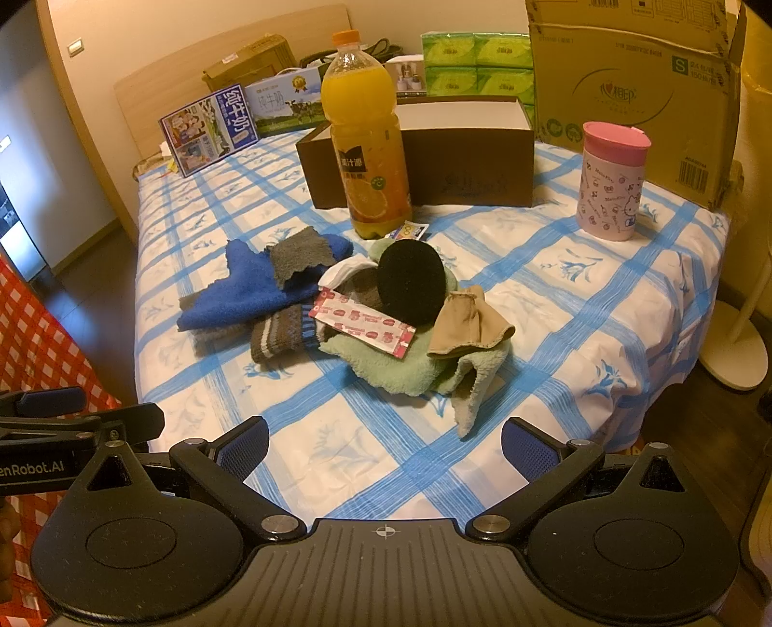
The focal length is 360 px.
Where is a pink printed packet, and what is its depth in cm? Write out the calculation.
Location: (336, 310)
Endpoints: (315, 300), (408, 344)
Size in pixels = sqrt((408 - 315)^2 + (344 - 300)^2) = 103 px
True size ≈ 9.0 cm
Depth = focal length * true size / size in pixels = 360 * 9.0 / 103 = 31.5 cm
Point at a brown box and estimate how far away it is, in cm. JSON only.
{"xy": [261, 60], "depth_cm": 125.1}
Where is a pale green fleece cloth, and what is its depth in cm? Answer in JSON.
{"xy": [464, 377], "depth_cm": 27.2}
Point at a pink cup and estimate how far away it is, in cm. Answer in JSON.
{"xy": [615, 151], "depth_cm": 30.7}
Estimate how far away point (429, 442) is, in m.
0.262
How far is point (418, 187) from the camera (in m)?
0.485
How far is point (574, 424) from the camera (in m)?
0.255
